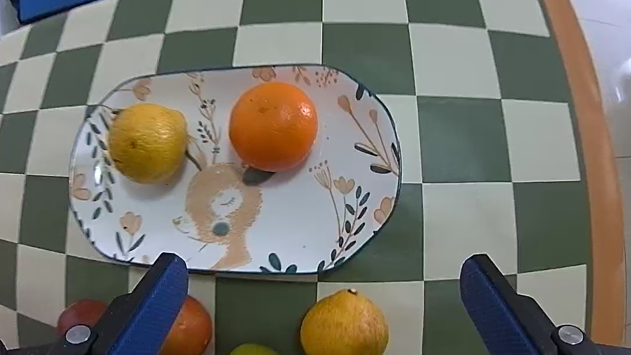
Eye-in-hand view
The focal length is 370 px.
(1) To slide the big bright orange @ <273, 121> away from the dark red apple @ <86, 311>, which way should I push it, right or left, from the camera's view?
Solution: right
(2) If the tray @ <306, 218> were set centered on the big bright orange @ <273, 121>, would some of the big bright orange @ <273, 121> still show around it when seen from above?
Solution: no
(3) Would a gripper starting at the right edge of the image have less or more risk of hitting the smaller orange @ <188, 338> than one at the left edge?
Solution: less
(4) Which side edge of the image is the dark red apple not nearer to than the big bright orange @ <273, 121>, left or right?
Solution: right
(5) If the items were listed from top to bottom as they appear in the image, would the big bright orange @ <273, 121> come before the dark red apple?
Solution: yes
